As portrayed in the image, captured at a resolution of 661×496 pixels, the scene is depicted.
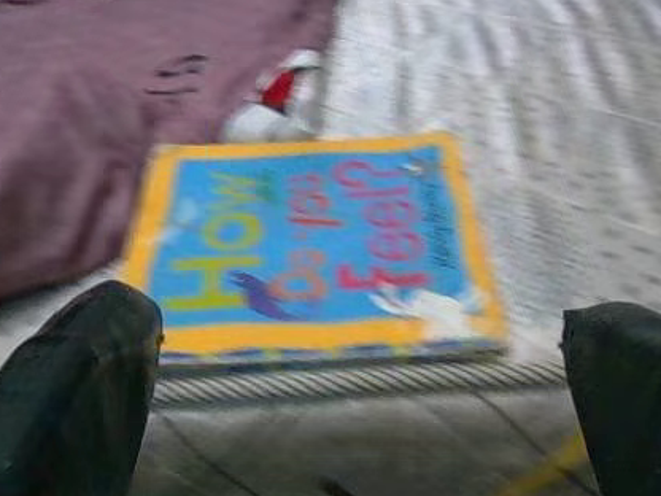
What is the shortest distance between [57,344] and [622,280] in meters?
0.305

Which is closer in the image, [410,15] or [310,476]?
[310,476]

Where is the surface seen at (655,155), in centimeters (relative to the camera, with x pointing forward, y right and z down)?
(40.5, 19.7, -5.6)

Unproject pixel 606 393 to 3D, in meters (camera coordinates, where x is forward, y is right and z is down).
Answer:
(0.089, 0.037, 0.020)

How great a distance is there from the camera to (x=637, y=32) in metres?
0.540

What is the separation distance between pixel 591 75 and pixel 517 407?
308mm

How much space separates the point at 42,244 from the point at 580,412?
0.309 metres

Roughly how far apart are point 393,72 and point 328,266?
247 mm

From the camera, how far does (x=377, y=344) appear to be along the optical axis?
299 millimetres

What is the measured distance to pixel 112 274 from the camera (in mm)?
362

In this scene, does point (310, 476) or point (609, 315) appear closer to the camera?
point (609, 315)

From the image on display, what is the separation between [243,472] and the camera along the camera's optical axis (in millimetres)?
292

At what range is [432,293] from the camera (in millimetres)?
320

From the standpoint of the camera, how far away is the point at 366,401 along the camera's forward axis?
285 mm

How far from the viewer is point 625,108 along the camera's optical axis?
451 millimetres

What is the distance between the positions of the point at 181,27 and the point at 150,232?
0.299m

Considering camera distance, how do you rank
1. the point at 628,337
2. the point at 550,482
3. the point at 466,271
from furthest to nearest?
the point at 466,271 → the point at 550,482 → the point at 628,337

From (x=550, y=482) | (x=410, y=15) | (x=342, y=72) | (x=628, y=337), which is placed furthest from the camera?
(x=410, y=15)

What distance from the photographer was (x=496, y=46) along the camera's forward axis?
0.546 metres

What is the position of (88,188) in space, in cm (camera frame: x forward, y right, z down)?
(36.5, -13.7, -3.3)

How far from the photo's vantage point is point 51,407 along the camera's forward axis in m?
0.063

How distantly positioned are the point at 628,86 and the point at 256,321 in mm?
329
